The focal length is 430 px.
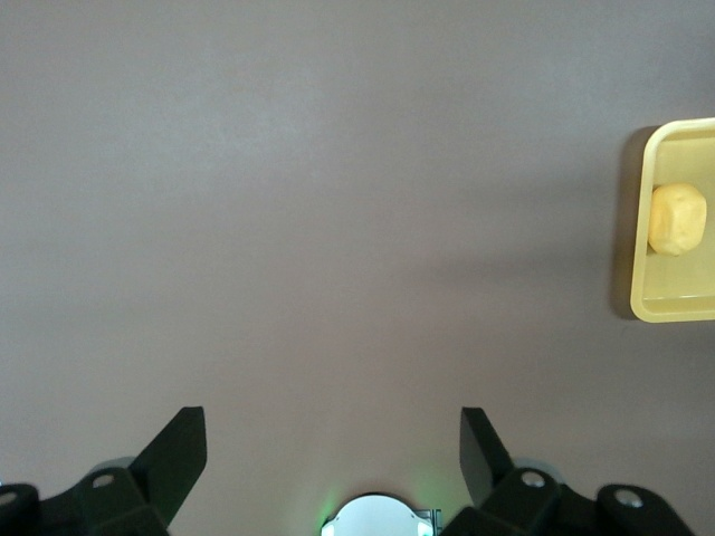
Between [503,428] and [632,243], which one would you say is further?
[503,428]

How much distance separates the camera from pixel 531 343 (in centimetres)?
61.8

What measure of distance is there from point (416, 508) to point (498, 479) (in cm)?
67.7

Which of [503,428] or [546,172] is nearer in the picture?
[546,172]

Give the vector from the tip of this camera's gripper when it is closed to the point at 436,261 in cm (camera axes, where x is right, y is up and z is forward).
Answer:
(11.4, 7.7, 43.3)

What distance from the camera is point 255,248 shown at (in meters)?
0.61

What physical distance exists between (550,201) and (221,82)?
17.88 inches

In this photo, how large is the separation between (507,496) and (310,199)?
519mm

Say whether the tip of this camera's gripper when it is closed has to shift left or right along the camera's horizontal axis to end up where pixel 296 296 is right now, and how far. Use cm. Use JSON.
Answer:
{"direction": "left", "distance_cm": 8.2}

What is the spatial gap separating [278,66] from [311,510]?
0.68m

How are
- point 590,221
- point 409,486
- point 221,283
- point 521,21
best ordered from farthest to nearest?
point 409,486 → point 221,283 → point 590,221 → point 521,21

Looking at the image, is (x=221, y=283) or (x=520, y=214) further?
(x=221, y=283)

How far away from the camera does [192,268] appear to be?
2.036ft

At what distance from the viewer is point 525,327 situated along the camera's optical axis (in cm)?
61.3

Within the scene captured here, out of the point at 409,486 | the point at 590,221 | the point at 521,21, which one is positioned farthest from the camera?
the point at 409,486

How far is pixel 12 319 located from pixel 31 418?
0.563 feet

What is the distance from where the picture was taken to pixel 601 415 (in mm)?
639

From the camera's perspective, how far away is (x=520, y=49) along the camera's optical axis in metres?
0.52

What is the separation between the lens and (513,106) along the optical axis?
541mm

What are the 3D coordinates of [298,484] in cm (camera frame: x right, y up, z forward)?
(-10.1, -34.5, 70.3)

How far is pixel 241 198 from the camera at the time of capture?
0.59m

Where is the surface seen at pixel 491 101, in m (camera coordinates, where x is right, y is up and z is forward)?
(0.163, 0.216, 0.541)

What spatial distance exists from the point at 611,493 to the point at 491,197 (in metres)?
0.51

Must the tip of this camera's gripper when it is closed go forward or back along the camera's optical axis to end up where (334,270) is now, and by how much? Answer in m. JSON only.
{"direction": "forward", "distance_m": 0.444}

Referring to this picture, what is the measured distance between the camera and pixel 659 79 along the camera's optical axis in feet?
1.72

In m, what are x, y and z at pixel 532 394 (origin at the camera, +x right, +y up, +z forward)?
(0.254, -0.181, 0.638)

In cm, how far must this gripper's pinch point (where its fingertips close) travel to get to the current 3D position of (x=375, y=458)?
56.7
